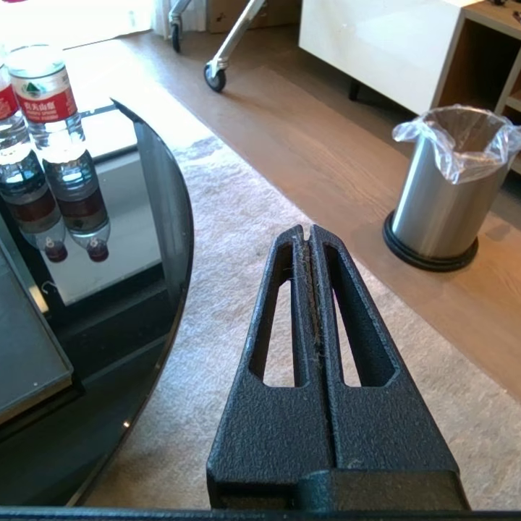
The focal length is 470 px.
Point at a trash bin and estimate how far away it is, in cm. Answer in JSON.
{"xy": [469, 140], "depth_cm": 104.9}
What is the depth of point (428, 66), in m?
1.303
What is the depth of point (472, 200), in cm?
98.2
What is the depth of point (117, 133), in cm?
64.9
